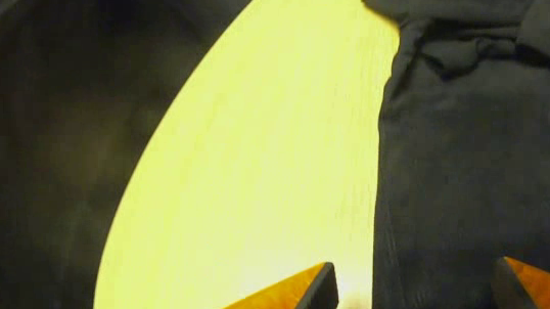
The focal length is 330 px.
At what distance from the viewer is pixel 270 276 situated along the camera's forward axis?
0.199 meters

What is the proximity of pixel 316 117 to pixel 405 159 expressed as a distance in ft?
0.305

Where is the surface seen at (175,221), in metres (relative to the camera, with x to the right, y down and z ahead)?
(-0.087, 0.061, 0.258)

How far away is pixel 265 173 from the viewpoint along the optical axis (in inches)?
10.02

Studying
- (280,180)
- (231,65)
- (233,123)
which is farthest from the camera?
(231,65)

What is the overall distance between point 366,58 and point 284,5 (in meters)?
0.237

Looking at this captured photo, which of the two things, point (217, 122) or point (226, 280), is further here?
point (217, 122)

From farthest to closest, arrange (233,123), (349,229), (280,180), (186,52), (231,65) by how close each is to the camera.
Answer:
(186,52) > (231,65) > (233,123) > (280,180) > (349,229)

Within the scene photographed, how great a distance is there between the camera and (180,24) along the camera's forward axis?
2.727 ft

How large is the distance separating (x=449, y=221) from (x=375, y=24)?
11.46 inches

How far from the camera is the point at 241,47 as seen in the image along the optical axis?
1.342 feet

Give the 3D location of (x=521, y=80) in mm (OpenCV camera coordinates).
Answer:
(206, -73, 210)

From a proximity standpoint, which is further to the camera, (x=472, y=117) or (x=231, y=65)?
(x=231, y=65)

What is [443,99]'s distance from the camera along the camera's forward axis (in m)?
0.231

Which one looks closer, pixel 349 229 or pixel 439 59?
pixel 349 229

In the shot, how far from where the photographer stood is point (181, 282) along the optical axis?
220mm

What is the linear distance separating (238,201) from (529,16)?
33.4cm

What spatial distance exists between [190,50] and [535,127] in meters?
0.891

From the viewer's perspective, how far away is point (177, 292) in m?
0.217

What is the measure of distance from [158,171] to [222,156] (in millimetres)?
74

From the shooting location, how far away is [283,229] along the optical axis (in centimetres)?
21.7

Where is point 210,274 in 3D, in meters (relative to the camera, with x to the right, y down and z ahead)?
(-0.053, 0.094, 0.216)

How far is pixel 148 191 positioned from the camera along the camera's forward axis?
0.293 m
